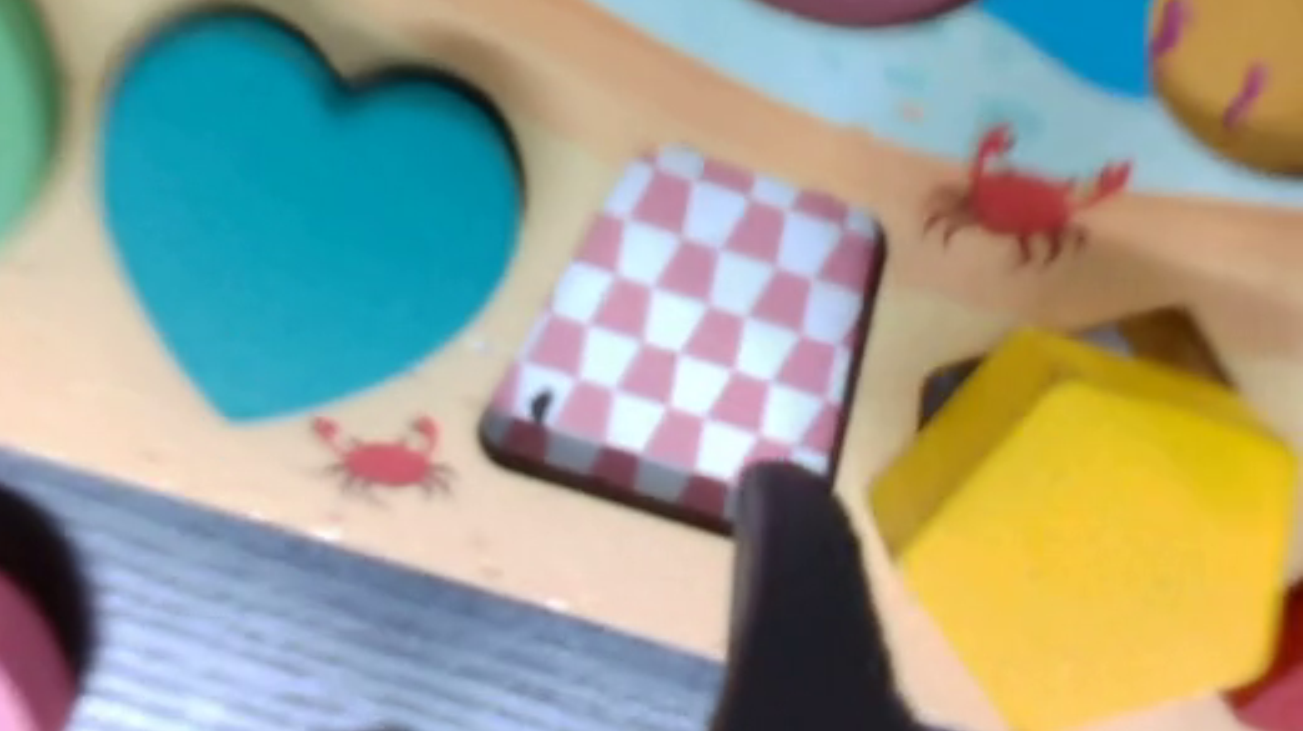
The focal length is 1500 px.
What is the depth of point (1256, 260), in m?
0.136
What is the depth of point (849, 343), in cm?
14.2
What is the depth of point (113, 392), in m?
0.140
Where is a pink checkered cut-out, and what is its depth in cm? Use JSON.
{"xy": [690, 355], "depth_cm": 14.2}
